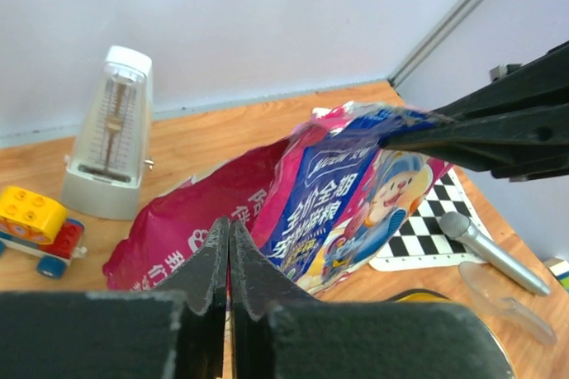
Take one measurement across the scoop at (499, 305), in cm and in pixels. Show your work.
Actual size ≈ 17.8 cm
Edge pixels: (459, 270), (541, 342)
Size in pixels = √((541 − 459)² + (342 − 270)²) = 109 px
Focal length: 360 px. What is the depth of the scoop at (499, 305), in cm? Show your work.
Depth = focal length × actual size / size in pixels = 360 × 17.8 / 109 = 58.8 cm
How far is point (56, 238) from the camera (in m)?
0.360
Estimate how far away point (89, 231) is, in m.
0.424
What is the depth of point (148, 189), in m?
0.483
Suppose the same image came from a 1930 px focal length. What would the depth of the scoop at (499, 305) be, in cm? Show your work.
Depth = focal length × actual size / size in pixels = 1930 × 17.8 / 109 = 315.2 cm
